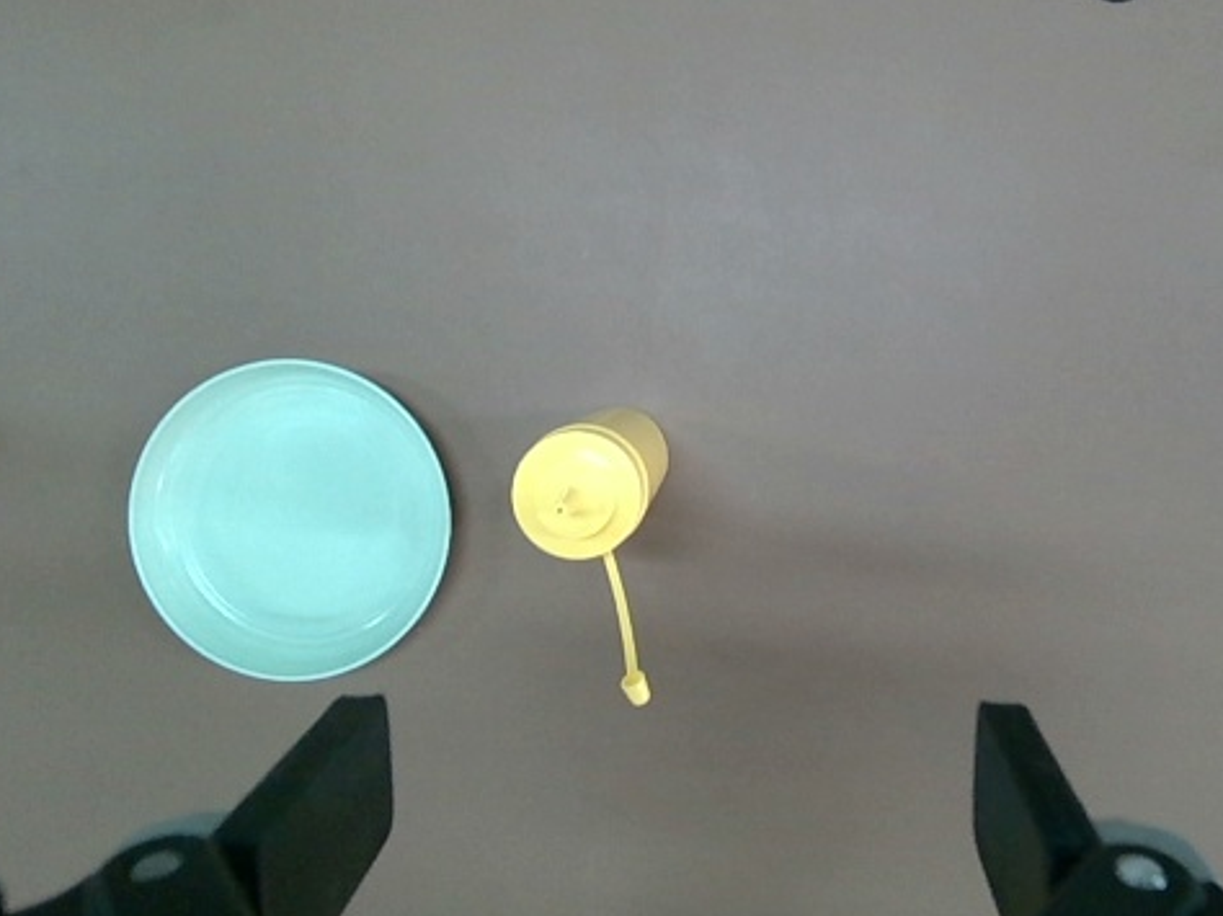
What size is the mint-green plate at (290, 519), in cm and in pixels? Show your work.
Physical size ≈ 19.8 cm
Edge pixels: (290, 359), (290, 679)
Size in pixels = 679 − 359 = 320 px
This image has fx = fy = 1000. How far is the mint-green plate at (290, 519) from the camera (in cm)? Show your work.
Depth = focal length × physical size ÷ size in pixels = 1000 × 19.8 ÷ 320 = 61.9 cm
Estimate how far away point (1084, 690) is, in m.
0.64
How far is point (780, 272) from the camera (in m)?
0.63
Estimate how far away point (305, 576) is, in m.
0.63
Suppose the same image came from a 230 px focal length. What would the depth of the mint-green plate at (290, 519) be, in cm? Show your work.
Depth = focal length × physical size ÷ size in pixels = 230 × 19.8 ÷ 320 = 14.2 cm
